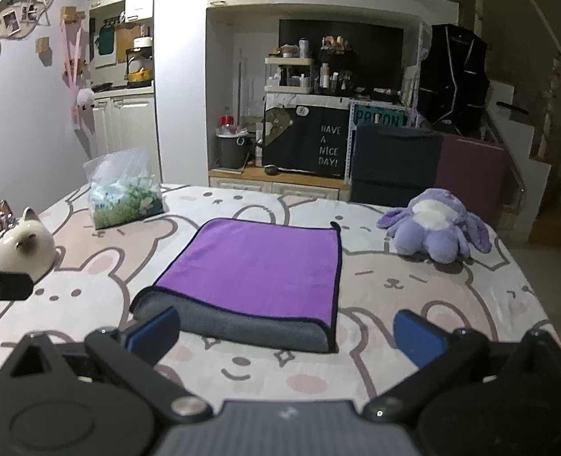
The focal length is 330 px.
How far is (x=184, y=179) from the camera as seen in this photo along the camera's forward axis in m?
2.602

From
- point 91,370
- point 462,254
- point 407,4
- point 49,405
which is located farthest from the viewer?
point 407,4

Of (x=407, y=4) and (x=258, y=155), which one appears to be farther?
(x=258, y=155)

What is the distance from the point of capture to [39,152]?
0.994 metres

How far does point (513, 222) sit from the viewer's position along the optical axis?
214.6 centimetres

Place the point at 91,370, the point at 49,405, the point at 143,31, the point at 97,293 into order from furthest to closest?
the point at 143,31, the point at 97,293, the point at 91,370, the point at 49,405

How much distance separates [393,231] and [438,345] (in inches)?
24.46

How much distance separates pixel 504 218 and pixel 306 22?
2.171 m

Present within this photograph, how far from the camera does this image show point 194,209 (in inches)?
31.16

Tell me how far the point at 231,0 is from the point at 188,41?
1.419 ft

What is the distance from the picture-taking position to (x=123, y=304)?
486 millimetres

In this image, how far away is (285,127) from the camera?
2339 mm

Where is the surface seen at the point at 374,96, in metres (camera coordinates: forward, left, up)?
(2.278, -0.698, 0.986)

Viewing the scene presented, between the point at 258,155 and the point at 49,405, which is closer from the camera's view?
the point at 49,405

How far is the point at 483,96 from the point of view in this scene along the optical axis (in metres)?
1.745

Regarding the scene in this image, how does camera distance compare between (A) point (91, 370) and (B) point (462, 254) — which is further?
(B) point (462, 254)

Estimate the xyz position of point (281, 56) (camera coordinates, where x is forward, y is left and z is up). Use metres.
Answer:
(2.169, -0.001, 1.233)

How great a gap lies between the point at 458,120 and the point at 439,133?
82.7 centimetres

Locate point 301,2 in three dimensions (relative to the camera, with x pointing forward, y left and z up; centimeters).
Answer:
(177.2, -12.3, 145.3)

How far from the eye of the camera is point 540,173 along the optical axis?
1903 millimetres

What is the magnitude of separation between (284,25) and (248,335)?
252.3 centimetres

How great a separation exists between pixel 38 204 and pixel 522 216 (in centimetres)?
303.0

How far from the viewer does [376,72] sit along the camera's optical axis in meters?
2.292
